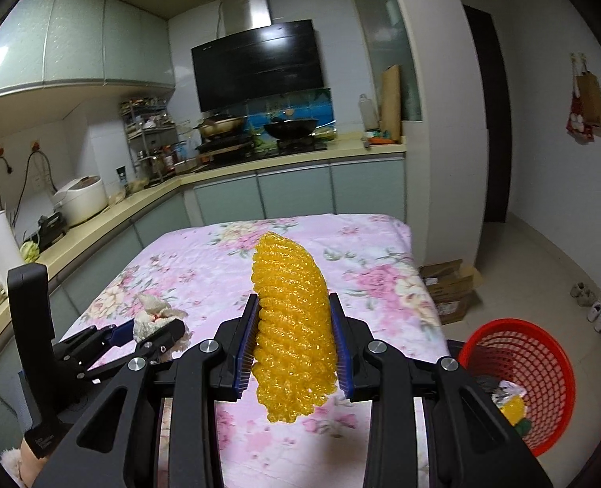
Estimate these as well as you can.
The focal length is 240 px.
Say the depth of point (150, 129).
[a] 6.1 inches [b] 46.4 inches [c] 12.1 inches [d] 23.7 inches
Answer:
[b] 46.4 inches
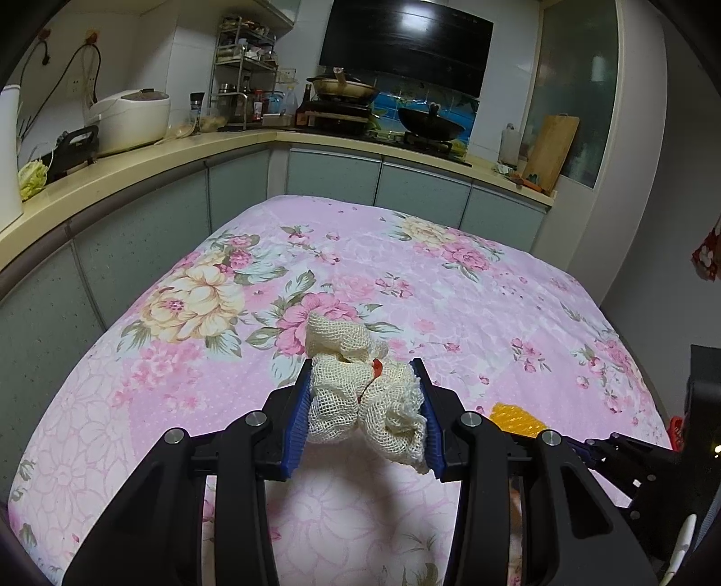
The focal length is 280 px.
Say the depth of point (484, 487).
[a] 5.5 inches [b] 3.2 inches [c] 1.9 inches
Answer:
[c] 1.9 inches
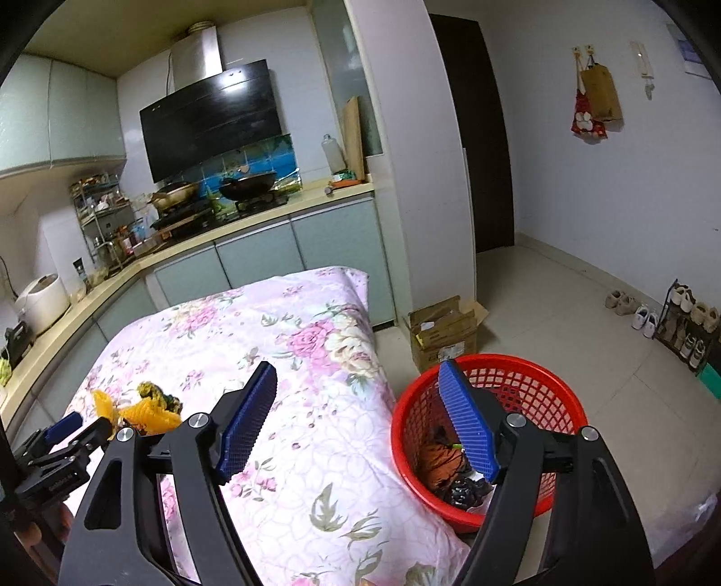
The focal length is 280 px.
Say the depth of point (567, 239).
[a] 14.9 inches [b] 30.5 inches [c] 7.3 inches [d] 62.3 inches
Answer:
[d] 62.3 inches
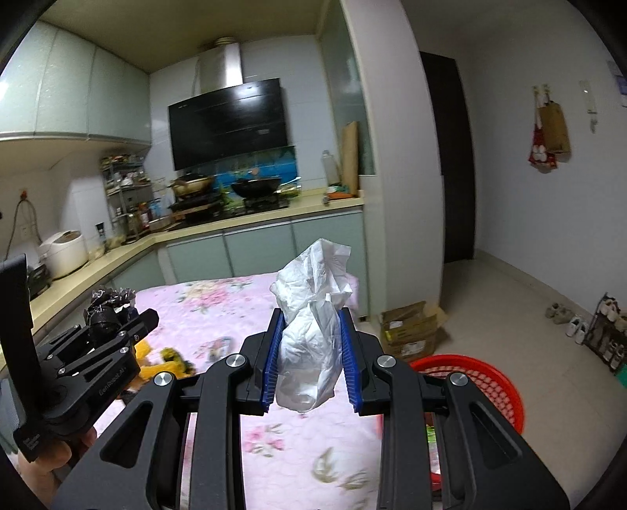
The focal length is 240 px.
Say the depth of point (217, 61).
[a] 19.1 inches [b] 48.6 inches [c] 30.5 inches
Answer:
[b] 48.6 inches
